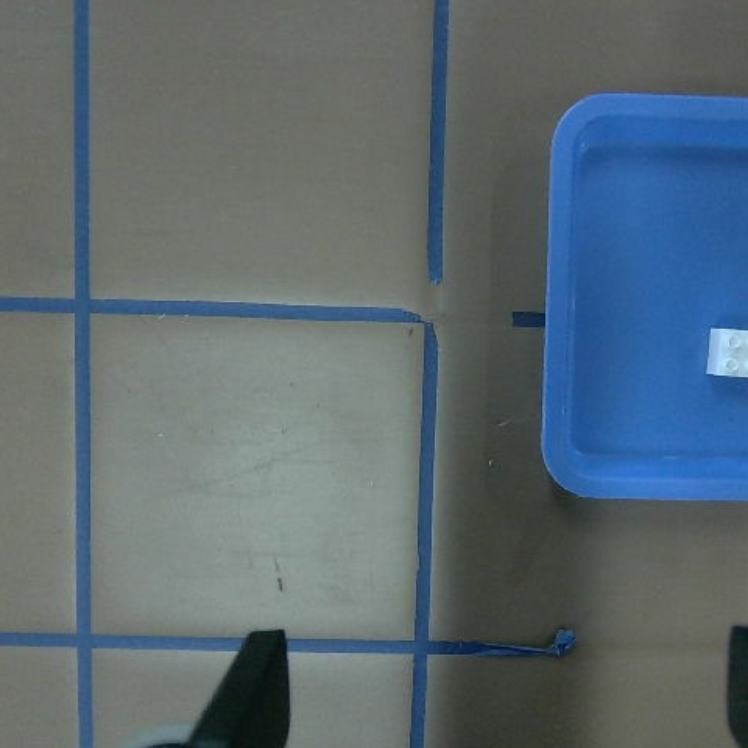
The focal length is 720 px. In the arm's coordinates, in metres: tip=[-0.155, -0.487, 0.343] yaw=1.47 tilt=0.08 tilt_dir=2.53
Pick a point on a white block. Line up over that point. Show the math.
White block: at (734, 351)
Going straight down, the gripper lands at: (457, 438)
Offset right in the image ≈ 0.190 m
Offset up in the image ≈ 0.057 m
Image right, in the arm's axes = (cos(yaw), sin(yaw)) = (cos(1.47), sin(1.47)) = (0.101, 0.995)
Image up, in the arm's axes = (-sin(yaw), cos(yaw)) = (-0.995, 0.101)
Move = offset right * image right + offset up * image up = 0.190 * (0.101, 0.995) + 0.057 * (-0.995, 0.101) = (-0.038, 0.195) m
Goal = tip + move = (-0.155, -0.487) + (-0.038, 0.195) = (-0.193, -0.292) m
Length of the move = sqrt((-0.038)^2 + 0.195^2) = 0.199 m
Lined up already (within 0.02 m)? 0.199 >= 0.02, so no
